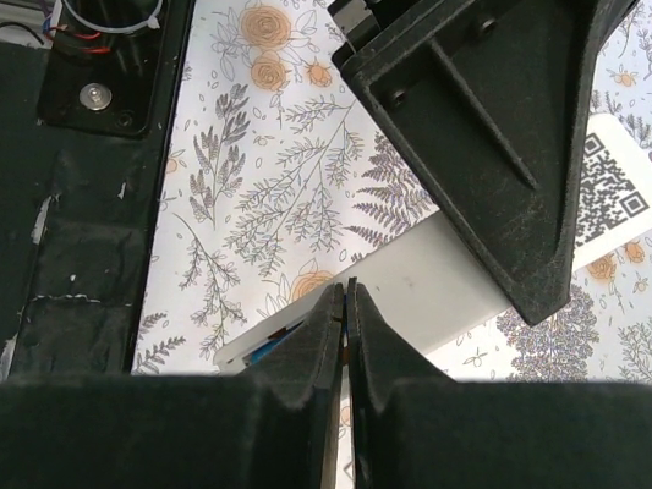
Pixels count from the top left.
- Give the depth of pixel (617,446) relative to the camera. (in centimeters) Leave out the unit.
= 3.1
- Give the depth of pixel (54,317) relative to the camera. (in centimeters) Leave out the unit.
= 30.3
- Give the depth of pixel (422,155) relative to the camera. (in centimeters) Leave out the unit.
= 13.3
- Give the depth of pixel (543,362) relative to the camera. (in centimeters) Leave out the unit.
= 35.8
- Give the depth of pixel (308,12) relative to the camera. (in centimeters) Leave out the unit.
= 38.4
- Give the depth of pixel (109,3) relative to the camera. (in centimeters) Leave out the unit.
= 30.8
